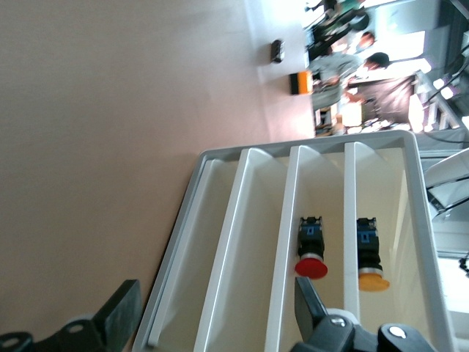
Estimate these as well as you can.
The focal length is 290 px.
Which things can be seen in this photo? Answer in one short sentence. A divided tray, small black parts with coloured caps, black gripper fingers, a tabletop and people in the background are in view.
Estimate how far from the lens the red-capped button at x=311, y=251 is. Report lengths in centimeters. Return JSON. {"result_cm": 34.7}
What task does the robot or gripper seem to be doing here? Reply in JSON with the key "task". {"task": "sorting small parts into the compartments of a tray"}
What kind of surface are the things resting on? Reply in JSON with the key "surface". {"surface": "a smooth brown tabletop"}
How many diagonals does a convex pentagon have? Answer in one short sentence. A convex pentagon has five diagonals.
